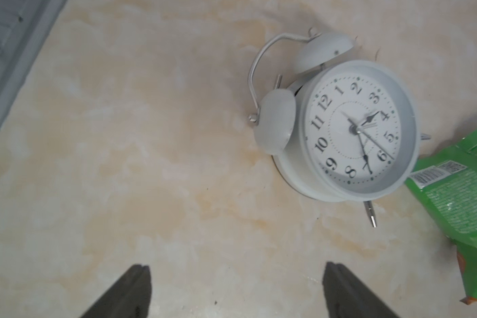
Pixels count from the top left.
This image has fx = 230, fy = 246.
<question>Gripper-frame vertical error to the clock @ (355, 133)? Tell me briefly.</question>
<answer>That's 0.4 inches up, gripper frame.</answer>
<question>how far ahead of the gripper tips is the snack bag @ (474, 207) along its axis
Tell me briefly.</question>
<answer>Approx. 3.4 inches.</answer>
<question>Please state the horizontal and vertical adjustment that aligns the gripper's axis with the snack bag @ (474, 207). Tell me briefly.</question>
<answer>Go 8.2 inches to the right and 1.9 inches down.</answer>
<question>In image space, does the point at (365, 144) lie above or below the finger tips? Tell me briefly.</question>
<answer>The point at (365, 144) appears above the finger tips in the frame.</answer>
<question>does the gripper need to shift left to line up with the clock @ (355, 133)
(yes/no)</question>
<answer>no</answer>
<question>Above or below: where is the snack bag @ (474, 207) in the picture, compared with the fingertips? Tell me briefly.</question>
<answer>In the picture, the snack bag @ (474, 207) is above the fingertips.</answer>
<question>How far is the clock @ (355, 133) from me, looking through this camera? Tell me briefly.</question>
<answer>Roughly 7.1 inches.</answer>
